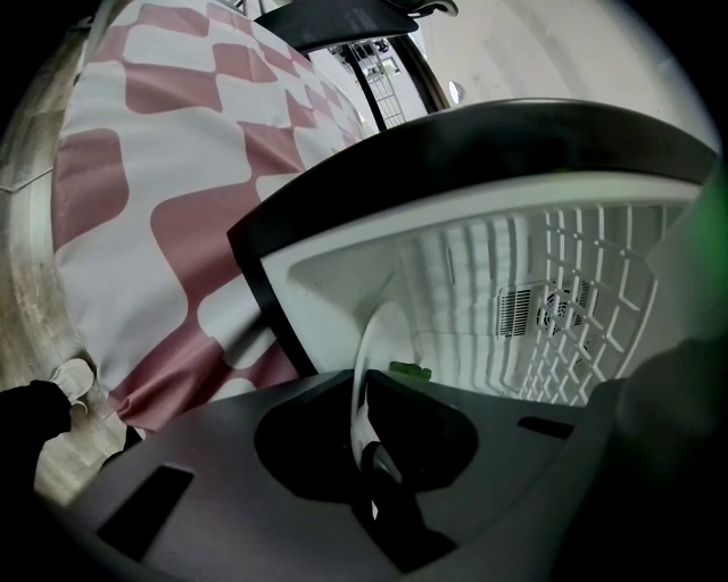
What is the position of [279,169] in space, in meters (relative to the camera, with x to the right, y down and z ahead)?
(-0.082, -0.117, 0.138)

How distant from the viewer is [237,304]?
93mm

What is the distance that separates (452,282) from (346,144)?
0.331m

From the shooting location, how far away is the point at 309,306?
87 mm

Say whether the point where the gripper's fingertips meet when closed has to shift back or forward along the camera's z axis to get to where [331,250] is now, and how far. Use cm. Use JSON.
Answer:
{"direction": "back", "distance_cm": 5.2}

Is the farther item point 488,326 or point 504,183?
point 488,326

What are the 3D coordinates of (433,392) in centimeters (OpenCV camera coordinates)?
(3.2, 4.7, 6.8)

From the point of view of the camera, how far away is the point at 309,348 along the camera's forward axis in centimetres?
9.5

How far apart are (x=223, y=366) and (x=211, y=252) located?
70mm

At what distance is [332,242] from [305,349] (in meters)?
0.065

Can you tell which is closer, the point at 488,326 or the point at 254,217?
the point at 254,217

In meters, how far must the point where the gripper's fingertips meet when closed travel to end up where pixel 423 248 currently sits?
0.186

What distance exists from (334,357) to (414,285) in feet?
0.635

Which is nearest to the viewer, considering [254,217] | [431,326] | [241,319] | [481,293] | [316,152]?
[254,217]

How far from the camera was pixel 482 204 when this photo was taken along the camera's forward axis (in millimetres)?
35

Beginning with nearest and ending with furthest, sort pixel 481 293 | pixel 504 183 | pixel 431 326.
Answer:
pixel 504 183 → pixel 481 293 → pixel 431 326

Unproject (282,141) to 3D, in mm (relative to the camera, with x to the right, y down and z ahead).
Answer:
(-86, -159, 140)

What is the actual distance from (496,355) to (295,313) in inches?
13.81

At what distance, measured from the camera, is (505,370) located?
0.865 ft

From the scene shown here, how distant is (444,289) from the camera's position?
0.252 m

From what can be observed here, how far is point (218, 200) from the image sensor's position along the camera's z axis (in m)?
0.090

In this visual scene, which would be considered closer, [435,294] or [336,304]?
[336,304]

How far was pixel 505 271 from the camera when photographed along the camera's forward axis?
20.6 cm

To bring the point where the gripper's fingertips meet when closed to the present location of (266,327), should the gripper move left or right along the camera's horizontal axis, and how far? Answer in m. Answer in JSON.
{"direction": "left", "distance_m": 0.078}

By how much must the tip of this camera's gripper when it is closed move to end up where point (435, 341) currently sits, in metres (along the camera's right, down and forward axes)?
(0.124, 0.043, 0.187)

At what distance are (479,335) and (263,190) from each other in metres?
0.359

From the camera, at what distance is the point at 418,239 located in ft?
0.763
